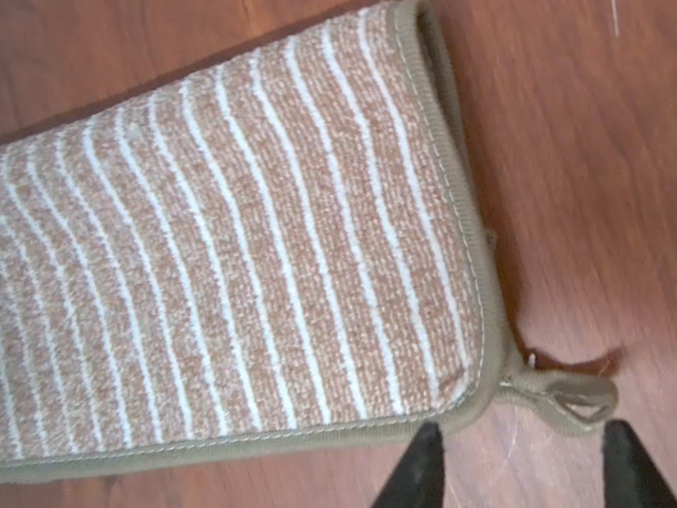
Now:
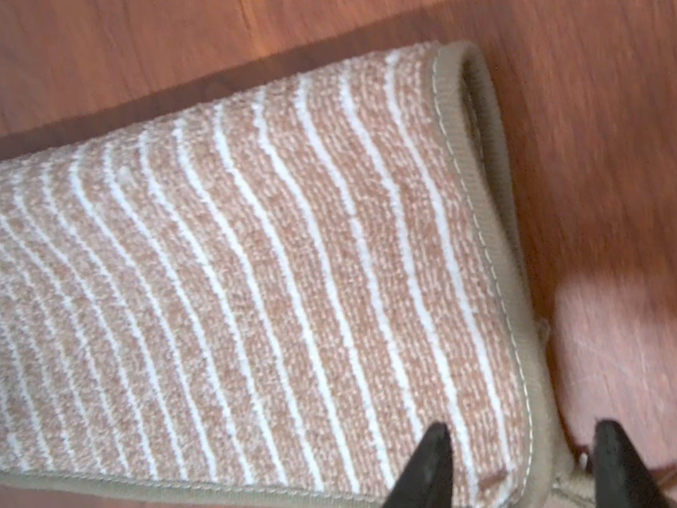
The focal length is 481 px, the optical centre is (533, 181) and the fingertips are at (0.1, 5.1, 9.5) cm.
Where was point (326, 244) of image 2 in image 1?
[306, 181]
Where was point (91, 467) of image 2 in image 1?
[62, 447]
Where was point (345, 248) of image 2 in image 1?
[323, 181]
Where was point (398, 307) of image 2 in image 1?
[367, 227]
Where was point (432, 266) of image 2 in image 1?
[396, 184]
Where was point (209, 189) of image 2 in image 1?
[206, 138]
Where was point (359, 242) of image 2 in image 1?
[334, 175]
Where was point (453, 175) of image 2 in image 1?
[412, 97]
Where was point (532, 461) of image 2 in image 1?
[484, 351]
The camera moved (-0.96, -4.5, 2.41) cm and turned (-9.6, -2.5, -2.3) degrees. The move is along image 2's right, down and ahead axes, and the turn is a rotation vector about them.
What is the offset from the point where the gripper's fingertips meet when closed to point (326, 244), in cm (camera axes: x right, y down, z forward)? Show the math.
Match in image 1: (306, 181)
Lens distortion: small
Without the rotation = (306, 181) rotated by (9.6, 2.5, 2.3) degrees = (330, 92)
Disparity in y = 92 - 244 = -152 px
Pixels from centre = 92 - 181 = -89 px
Depth = (focal length × move down - pixels from centre × move ahead) / disparity = (481 × (-4.5) - (-89) × 2.41) / (-152) = (-2164.5 - (-214.49)) / (-152) = -1950.01 / (-152) = 12.8 cm
Right of the camera = (x - centre x) × depth / focal length = (326 - 533) × 12.8 / 481 = -5.5 cm
Down from the camera = (y - centre y) × depth / focal length = (244 - 181) × 12.8 / 481 = 1.7 cm
From the fingertips = (right, down, depth) - fingertips = (-5.5, 1.7, 12.8) - (0.1, 5.1, 9.5) = (-5.6, -3.4, 3.3) cm
Would closing now pinch that exact spot? no
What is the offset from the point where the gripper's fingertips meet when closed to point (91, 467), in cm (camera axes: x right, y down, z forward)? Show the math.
Match in image 1: (62, 447)
Lens distortion: small
Without the rotation = (62, 447) rotated by (9.6, 2.5, 2.3) degrees = (124, 326)
Disparity in y = 326 - 467 = -141 px
Pixels from centre = 326 - 181 = 145 px
Depth = (focal length × move down - pixels from centre × move ahead) / disparity = (481 × (-4.5) - 145 × 2.41) / (-141) = (-2164.5 - 349.45) / (-141) = -2513.95 / (-141) = 17.8 cm
Right of the camera ≈ -16.4 cm
Down from the camera ≈ 9.9 cm
From the fingertips = (right, down, depth) - fingertips = (-16.4, 9.9, 17.8) - (0.1, 5.1, 9.5) = (-16.5, 4.8, 8.3) cm
Would closing now pinch that exact spot? no
